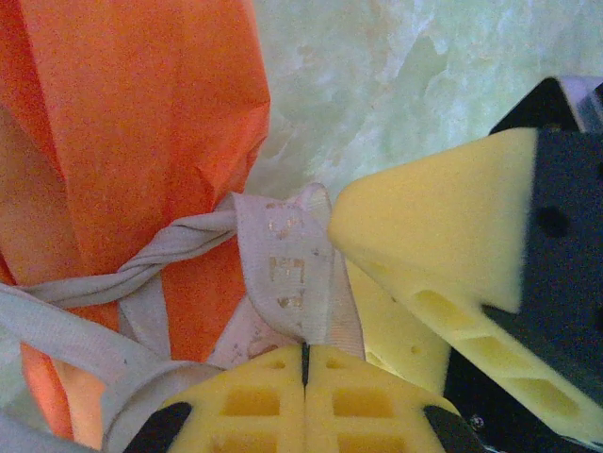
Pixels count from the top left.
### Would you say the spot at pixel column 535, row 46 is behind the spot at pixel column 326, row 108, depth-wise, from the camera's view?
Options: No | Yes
Yes

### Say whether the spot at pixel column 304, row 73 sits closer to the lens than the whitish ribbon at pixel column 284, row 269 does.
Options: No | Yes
No

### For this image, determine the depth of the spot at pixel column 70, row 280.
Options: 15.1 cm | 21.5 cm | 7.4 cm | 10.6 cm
10.6 cm

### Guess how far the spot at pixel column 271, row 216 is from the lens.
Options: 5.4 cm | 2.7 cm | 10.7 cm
10.7 cm

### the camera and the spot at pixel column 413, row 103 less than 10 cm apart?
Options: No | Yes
No

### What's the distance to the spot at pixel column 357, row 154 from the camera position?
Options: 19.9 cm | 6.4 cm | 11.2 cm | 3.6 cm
19.9 cm

